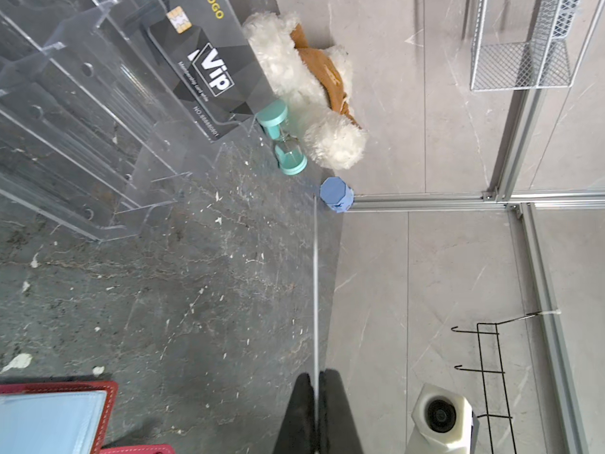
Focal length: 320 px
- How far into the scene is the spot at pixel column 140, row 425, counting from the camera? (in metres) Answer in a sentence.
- Seen from the camera, the spot at pixel column 140, row 425 lies at a depth of 0.269 metres.
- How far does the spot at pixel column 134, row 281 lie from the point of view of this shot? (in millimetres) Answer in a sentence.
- The spot at pixel column 134, row 281 is at a depth of 262 millimetres.
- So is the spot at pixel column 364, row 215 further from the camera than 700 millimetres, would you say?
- Yes
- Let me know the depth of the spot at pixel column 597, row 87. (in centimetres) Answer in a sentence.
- Seen from the camera, the spot at pixel column 597, row 87 lies at a depth of 54.5 centimetres.
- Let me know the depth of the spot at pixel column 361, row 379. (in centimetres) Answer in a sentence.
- The spot at pixel column 361, row 379 has a depth from the camera of 75.9 centimetres.
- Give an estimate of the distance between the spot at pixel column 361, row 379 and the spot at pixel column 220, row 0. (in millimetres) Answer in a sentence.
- The distance of the spot at pixel column 361, row 379 from the spot at pixel column 220, row 0 is about 756 millimetres.
